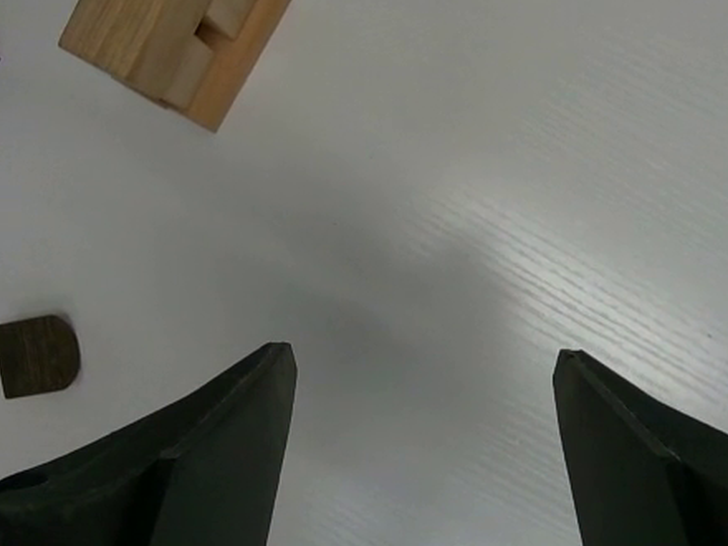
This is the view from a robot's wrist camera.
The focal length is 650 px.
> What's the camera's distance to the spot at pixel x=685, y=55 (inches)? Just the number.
11.2
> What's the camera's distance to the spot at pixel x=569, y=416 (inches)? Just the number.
5.1
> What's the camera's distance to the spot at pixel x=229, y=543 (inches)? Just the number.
4.2
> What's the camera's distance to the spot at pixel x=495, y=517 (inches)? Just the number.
11.7
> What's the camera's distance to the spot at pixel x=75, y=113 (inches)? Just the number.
12.9
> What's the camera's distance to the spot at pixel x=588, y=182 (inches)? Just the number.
11.5
